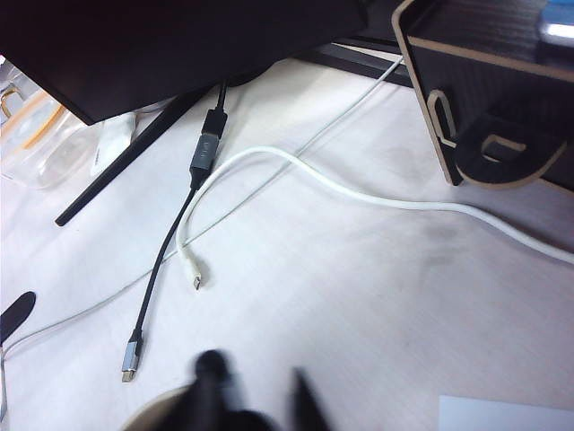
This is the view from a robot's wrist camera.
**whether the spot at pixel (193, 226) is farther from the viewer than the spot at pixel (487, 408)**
yes

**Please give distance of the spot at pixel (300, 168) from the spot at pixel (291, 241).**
2.8 inches

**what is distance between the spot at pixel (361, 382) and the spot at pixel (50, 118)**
19.0 inches

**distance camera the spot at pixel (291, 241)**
11.6 inches

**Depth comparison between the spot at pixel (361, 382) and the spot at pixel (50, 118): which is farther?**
the spot at pixel (50, 118)

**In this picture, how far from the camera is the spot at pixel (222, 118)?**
16.3 inches

